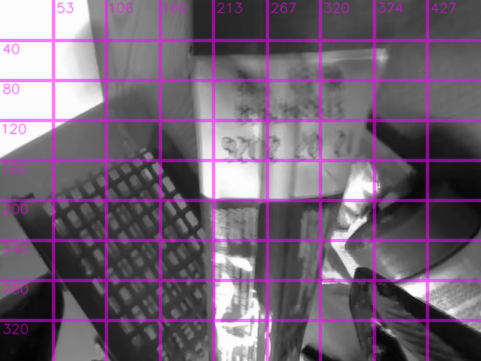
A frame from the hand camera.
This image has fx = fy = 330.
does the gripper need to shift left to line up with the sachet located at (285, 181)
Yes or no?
no
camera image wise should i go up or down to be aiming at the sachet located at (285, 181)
up
